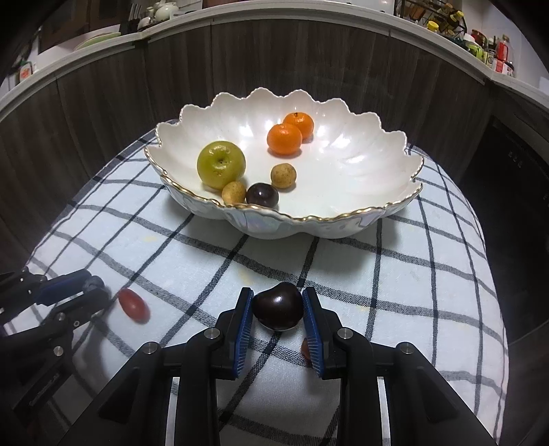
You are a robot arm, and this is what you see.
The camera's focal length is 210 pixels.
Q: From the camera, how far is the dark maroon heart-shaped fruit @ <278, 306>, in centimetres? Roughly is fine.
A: 11 centimetres
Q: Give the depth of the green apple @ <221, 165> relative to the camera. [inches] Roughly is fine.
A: 7 inches
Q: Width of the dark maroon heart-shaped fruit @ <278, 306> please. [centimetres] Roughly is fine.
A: 3 centimetres
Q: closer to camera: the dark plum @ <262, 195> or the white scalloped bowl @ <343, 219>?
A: The white scalloped bowl
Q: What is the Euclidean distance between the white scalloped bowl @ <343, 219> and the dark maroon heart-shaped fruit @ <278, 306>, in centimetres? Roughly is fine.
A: 6 centimetres
